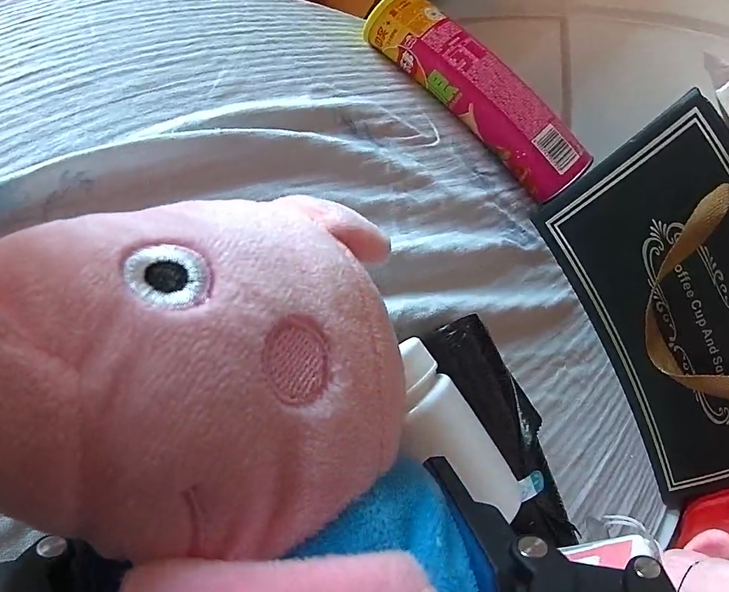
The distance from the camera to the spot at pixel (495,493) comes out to 141 millimeters.
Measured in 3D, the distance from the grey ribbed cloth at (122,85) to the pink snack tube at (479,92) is 252 millimeters.
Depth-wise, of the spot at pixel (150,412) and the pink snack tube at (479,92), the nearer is the spot at pixel (150,412).
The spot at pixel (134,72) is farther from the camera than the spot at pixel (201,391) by 146 millimeters.
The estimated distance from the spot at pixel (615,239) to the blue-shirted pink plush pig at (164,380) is 320 millimeters.
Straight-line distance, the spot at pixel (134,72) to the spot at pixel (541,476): 303 millimeters.
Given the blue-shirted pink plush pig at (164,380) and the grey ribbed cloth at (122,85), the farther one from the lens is the grey ribbed cloth.
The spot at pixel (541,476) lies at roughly 172 millimeters from the camera.
